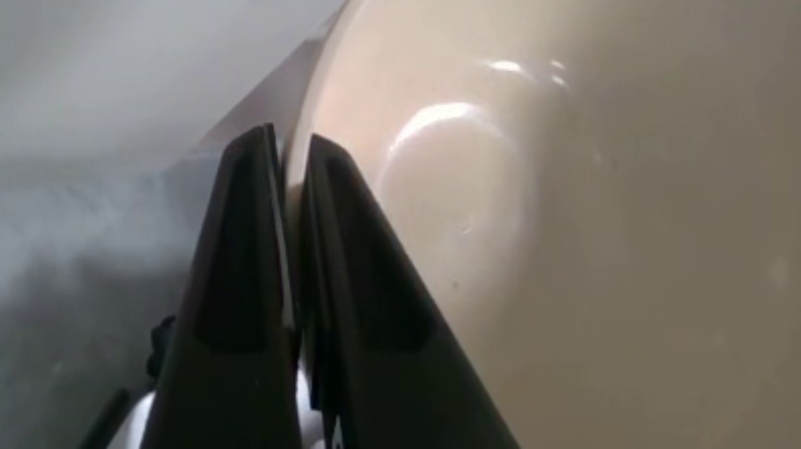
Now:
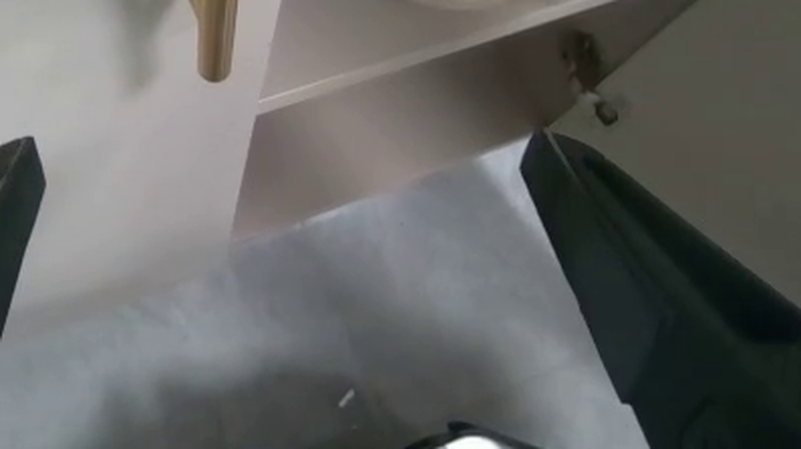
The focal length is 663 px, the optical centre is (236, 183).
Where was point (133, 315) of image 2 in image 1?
[67, 196]
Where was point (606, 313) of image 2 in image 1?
on the gripper
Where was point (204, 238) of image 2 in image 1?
[178, 137]
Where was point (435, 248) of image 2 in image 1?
hidden
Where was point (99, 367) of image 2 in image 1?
[27, 237]
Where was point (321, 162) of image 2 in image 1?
[270, 99]
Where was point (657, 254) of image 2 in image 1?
on the gripper
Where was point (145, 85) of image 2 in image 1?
out of view
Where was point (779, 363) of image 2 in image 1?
on the gripper
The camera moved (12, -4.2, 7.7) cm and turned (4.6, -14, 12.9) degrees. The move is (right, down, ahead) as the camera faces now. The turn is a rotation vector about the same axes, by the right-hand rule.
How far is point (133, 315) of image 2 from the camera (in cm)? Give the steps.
Same point in image 1: (67, 196)
Lens distortion: small
With the camera's turn undone = (67, 196) rotated by (-4.6, 14, -12.9) degrees = (244, 267)
Parallax in x = 244 − 133 = 111 px
Pixels from centre = 244 − 236 = 8 px
Depth = (focal length × move right − pixels from centre × move ahead) / parallax = (663 × 12 − 8 × 7.7) / 111 = (7956 − 61.6) / 111 = 7894.4 / 111 = 71.1 cm
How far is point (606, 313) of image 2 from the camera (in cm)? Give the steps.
Same point in image 1: it moves with the camera, so can't triangulate
Estimated depth ≈ 10.8 cm
